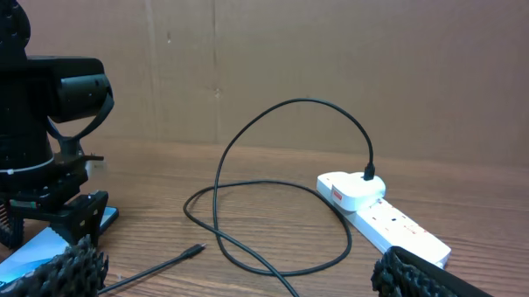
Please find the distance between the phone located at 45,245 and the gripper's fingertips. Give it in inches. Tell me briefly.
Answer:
14.1 in away.
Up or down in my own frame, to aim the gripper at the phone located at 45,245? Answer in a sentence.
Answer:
It's down.
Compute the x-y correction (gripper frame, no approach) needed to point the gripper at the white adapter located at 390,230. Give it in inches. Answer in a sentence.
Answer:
Go 6.8 in right and 6.0 in down.
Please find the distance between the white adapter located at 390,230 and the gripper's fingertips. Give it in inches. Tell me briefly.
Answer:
12.1 in away.
